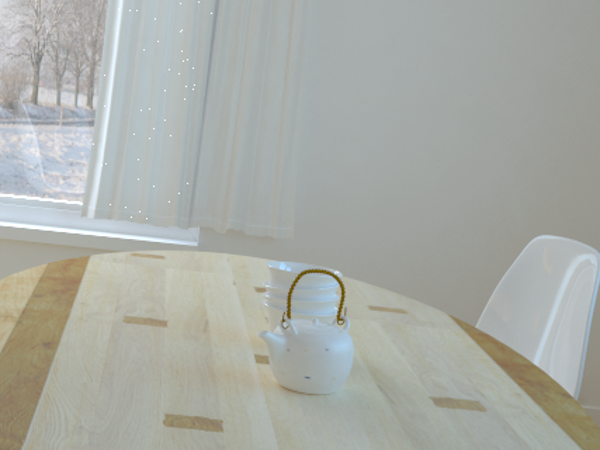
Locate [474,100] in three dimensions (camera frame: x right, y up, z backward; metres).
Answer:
(0.65, 0.47, -4.72)

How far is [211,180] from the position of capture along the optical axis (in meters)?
4.58

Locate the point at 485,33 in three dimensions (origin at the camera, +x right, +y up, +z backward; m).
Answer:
(0.69, 0.72, -4.68)

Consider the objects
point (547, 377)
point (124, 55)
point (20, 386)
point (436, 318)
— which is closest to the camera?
point (20, 386)

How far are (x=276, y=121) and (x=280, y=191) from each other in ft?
0.85

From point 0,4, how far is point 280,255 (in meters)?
1.42

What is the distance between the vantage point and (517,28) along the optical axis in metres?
4.70

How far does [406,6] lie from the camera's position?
15.2 ft

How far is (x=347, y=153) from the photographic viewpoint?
4.70 meters

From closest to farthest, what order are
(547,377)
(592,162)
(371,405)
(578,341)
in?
(371,405) < (547,377) < (578,341) < (592,162)

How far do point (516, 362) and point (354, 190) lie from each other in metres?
2.15

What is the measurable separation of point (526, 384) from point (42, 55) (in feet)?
9.02

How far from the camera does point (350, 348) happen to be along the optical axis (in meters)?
2.18

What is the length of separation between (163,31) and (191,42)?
0.11m

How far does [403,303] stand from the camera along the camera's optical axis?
3.09 meters

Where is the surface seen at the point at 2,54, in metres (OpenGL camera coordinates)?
(-1.13, 0.64, -4.60)

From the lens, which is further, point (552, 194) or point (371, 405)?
point (552, 194)

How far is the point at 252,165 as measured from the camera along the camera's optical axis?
4589mm

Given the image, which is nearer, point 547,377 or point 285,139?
point 547,377

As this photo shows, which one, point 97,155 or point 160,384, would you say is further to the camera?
point 97,155

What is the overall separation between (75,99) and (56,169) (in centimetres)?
28

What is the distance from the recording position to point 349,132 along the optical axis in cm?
469

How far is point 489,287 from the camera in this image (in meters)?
4.83
